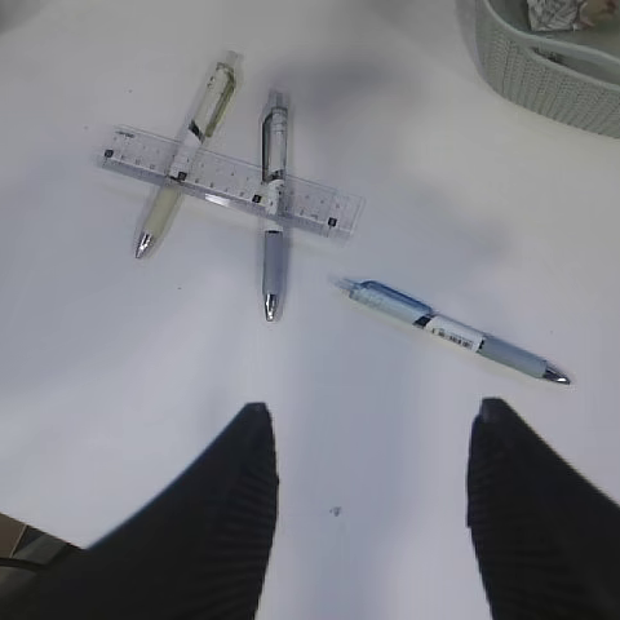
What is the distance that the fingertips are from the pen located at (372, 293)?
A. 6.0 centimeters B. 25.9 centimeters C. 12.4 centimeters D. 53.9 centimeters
B.
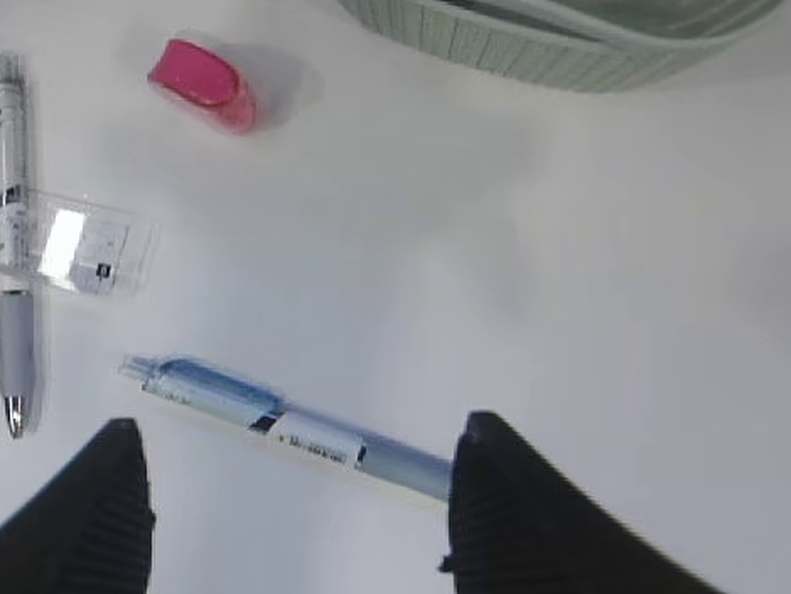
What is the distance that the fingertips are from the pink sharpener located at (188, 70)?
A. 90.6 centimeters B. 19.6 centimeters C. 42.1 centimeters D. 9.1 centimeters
B.
